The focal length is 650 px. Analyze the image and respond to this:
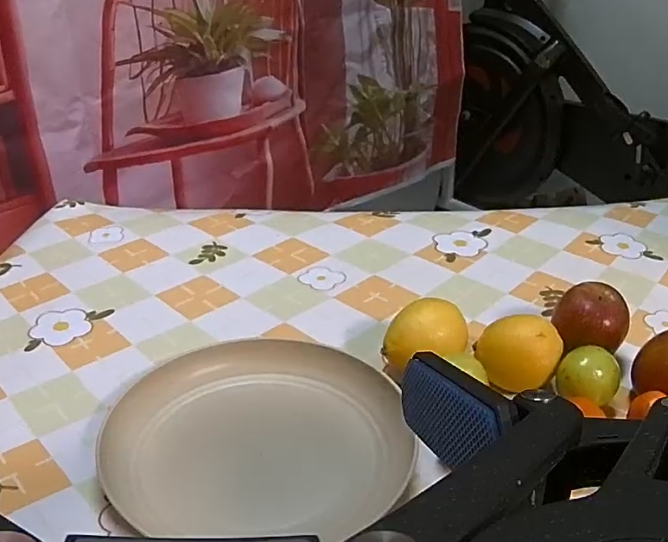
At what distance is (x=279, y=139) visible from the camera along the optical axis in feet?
3.949

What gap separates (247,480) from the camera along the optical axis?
383mm

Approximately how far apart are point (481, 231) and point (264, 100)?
0.607 m

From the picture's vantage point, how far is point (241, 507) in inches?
14.33

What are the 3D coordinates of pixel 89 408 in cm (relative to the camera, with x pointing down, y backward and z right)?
(10.3, -43.7, -17.2)

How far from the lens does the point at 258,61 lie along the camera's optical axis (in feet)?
3.630

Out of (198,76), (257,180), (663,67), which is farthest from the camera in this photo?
(663,67)

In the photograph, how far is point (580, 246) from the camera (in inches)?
25.52

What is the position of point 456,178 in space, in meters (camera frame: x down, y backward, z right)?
(-0.242, -1.717, 0.335)

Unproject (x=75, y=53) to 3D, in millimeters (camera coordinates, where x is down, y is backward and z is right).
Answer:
(-322, -861, -374)

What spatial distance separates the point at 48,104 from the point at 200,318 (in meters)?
0.525

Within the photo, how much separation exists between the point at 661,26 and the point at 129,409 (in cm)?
156.6

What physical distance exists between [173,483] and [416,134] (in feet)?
4.012

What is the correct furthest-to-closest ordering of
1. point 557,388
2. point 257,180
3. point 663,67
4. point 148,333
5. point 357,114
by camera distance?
1. point 663,67
2. point 357,114
3. point 257,180
4. point 148,333
5. point 557,388

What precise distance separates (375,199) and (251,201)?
35.2 cm

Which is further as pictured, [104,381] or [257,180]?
[257,180]

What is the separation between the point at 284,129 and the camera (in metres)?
1.204

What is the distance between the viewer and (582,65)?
1377 millimetres

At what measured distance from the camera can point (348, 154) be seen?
135.1 cm

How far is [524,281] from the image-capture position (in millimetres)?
591

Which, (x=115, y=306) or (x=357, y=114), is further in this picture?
(x=357, y=114)

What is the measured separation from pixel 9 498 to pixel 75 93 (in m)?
0.699

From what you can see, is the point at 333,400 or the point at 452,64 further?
the point at 452,64
